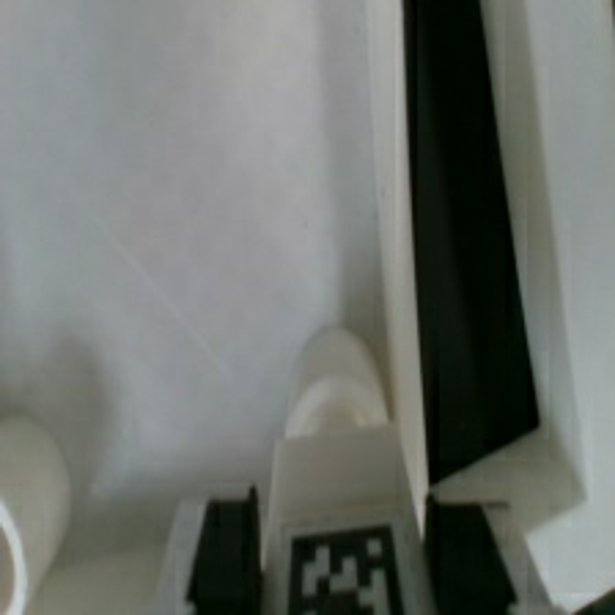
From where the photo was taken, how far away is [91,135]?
0.454ft

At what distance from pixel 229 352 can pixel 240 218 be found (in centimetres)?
2.6

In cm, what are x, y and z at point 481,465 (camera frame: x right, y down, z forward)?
(5.9, 3.2, 15.1)

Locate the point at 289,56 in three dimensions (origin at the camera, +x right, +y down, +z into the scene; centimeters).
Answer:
(-0.7, -4.3, 13.4)

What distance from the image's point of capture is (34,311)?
0.146 meters

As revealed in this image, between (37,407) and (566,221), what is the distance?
0.554ft

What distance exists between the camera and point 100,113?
137 millimetres

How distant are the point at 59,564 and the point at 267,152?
0.101 meters

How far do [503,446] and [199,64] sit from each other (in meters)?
0.125

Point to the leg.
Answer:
(339, 372)

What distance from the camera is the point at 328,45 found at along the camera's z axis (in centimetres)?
13.3

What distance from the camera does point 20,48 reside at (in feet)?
0.441

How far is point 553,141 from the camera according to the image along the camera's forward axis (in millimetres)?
111

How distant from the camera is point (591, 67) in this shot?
0.353ft

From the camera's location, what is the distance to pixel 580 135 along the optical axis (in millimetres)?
110
